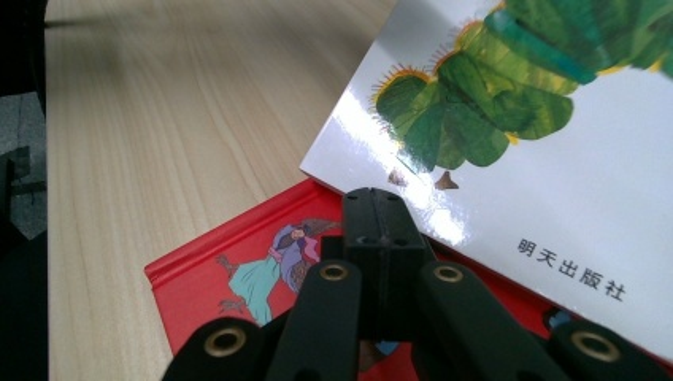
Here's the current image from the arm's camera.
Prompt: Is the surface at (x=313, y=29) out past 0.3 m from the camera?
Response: no

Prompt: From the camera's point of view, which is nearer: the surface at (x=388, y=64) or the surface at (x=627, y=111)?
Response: the surface at (x=627, y=111)

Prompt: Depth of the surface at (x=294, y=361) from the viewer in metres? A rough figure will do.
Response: 0.05 m

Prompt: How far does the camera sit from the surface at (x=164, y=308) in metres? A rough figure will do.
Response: 0.11 m

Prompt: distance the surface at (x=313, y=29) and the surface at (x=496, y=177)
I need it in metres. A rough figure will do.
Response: 0.16 m

